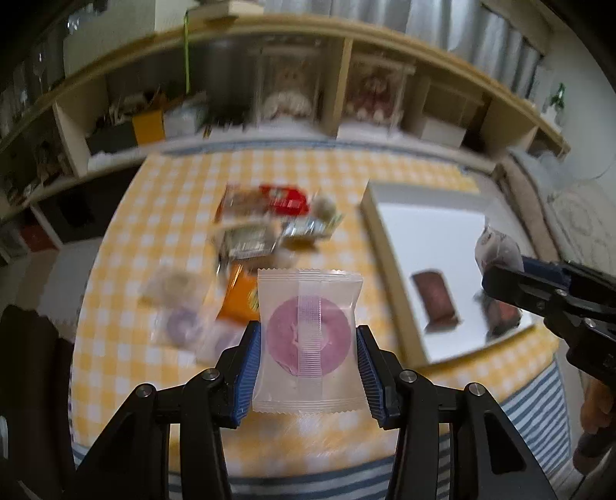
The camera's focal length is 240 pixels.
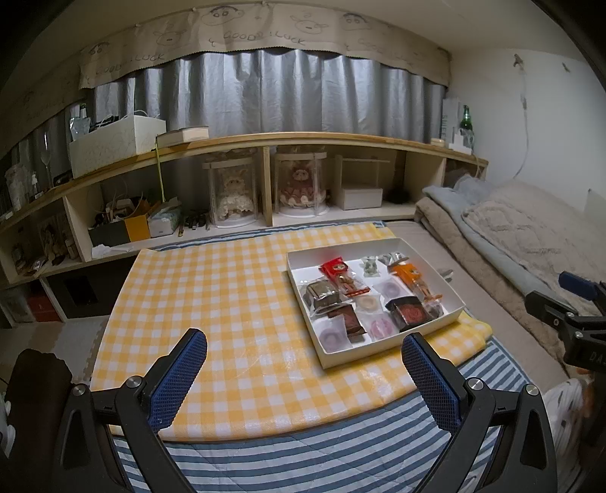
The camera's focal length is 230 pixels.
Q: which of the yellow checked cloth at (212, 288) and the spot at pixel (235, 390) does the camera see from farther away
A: the yellow checked cloth at (212, 288)
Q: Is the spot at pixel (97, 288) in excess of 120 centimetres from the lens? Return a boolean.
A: false
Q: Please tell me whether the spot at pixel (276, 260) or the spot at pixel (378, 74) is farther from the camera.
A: the spot at pixel (378, 74)
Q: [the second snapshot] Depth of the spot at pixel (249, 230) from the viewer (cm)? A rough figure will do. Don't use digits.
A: seventy-two centimetres
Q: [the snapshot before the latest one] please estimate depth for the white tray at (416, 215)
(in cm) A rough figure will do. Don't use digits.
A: forty-one centimetres
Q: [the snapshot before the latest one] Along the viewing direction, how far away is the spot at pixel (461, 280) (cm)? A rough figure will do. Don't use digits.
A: thirty-four centimetres
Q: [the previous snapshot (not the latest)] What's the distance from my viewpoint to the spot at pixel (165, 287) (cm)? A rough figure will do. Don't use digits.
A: twenty-eight centimetres
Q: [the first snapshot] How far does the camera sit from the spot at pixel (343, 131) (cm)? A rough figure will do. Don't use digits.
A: fifty-four centimetres
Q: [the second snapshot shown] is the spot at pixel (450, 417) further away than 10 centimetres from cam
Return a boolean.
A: false
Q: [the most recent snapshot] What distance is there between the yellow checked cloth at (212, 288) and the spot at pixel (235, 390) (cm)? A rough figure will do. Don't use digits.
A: twenty-five centimetres
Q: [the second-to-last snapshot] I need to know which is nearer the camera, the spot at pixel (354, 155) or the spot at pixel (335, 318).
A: the spot at pixel (335, 318)
